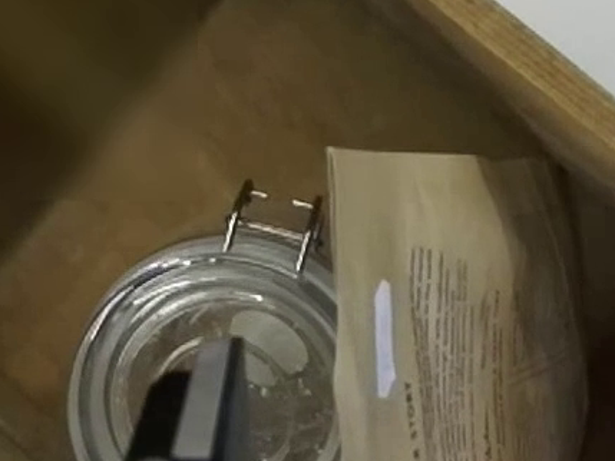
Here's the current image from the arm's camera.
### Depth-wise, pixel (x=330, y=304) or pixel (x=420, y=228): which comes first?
Pixel (x=420, y=228).

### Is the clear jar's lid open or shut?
The lid looks shut over the top of the jar.

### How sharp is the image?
It is rather soft and blurry, so most of the small print can't be read.

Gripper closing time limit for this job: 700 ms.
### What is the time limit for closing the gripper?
The gripper closing time limit is 700 ms.

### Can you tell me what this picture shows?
It looks down into a wooden drawer or box holding a clear glass jar with a wire clasp and a brown paper packet with printed text, with part of a dark gripper at the bottom.

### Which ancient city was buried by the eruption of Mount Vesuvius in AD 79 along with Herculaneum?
Pompeii

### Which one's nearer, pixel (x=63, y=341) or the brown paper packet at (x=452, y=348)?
The brown paper packet at (x=452, y=348).

